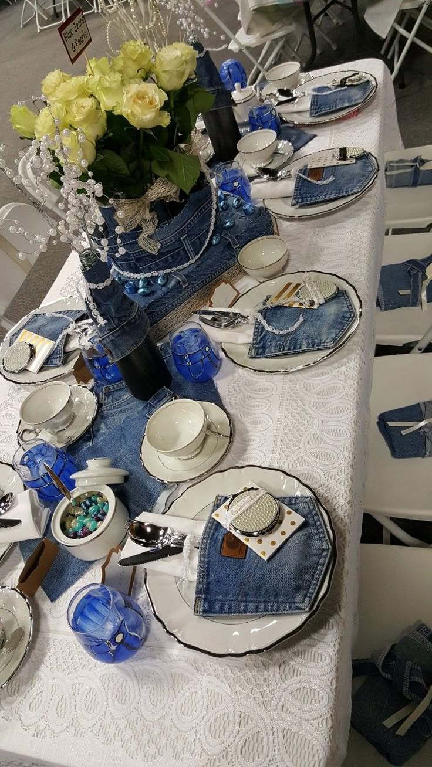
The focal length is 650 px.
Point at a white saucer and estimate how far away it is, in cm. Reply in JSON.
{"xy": [198, 461], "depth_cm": 98.8}
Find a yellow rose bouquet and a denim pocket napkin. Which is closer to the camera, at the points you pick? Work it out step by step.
Yellow rose bouquet: pixel (122, 119), depth ≈ 105.5 cm
Denim pocket napkin: pixel (262, 575), depth ≈ 82.4 cm
Comparison: 82.4 < 105.5
Answer: denim pocket napkin
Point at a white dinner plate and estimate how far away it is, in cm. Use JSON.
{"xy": [184, 599], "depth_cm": 84.4}
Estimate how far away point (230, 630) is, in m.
0.807
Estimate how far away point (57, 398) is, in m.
1.145
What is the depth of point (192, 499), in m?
0.931
